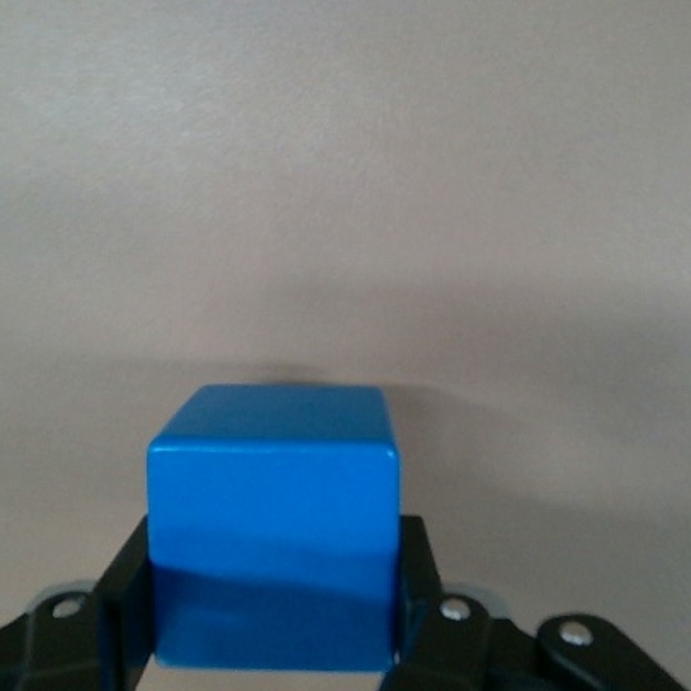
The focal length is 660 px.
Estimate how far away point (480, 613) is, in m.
0.114
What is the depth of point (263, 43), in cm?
18.9
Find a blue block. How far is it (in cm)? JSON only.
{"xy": [270, 478], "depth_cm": 12.8}
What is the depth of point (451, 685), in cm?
9.0
